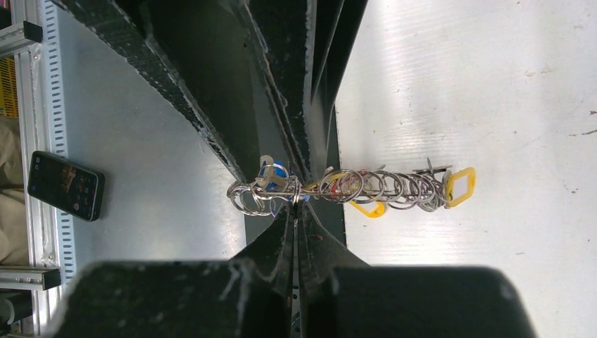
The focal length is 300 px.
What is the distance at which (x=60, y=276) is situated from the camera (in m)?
0.51

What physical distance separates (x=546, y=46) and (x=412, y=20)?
0.12m

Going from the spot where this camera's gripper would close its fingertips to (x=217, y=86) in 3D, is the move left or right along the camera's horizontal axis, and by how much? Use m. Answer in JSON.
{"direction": "left", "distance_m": 0.028}

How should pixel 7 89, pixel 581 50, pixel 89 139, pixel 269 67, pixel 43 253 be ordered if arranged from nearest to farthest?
pixel 269 67
pixel 581 50
pixel 89 139
pixel 43 253
pixel 7 89

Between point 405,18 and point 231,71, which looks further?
point 405,18

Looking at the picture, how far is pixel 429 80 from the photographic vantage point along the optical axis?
0.31 metres

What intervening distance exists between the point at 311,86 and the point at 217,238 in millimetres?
351

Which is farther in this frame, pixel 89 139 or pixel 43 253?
pixel 43 253

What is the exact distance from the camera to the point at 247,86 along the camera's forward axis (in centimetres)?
13.1

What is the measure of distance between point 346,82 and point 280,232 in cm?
27.5

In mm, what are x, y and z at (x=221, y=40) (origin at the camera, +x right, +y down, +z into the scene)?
(-29, -49, 112)

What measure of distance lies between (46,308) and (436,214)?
2.083 ft

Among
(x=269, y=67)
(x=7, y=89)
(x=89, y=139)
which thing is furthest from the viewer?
(x=7, y=89)

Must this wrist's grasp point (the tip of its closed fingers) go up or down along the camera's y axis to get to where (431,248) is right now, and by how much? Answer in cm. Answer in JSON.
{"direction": "down", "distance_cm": 6.1}

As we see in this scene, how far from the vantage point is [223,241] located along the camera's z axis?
0.40m

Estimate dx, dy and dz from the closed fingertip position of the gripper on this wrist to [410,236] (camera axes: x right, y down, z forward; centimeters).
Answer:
(11.9, 5.1, 17.1)

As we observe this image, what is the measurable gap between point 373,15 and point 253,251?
32.6 cm

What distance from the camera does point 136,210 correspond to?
45.1 cm

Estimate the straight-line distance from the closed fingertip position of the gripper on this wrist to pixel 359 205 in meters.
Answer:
0.20

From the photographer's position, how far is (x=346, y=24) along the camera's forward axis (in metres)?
0.10

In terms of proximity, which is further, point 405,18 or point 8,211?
point 8,211

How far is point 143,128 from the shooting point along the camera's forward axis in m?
0.45

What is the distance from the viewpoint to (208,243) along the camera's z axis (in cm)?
40.8

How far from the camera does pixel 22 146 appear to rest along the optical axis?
1.798 ft

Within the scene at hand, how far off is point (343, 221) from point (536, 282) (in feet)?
0.62

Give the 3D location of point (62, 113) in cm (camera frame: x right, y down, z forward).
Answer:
(-40.1, -9.8, 50.9)

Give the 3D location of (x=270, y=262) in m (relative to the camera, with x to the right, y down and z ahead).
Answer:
(-0.007, 0.023, 0.077)
